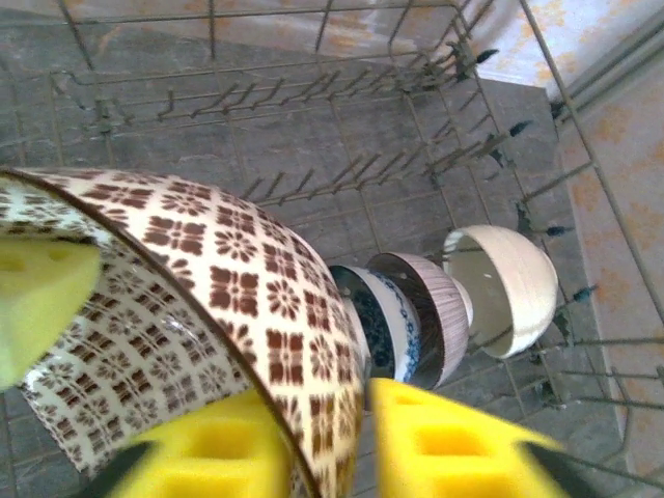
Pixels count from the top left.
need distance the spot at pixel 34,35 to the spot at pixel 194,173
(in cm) ~21.3 centimeters
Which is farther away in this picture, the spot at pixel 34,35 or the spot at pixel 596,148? the spot at pixel 596,148
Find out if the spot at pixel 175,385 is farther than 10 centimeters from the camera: yes
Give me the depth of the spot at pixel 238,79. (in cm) ~45.0 centimeters
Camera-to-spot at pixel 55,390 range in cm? ~14.4 centimeters
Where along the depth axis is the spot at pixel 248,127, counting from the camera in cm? ~43.7 centimeters
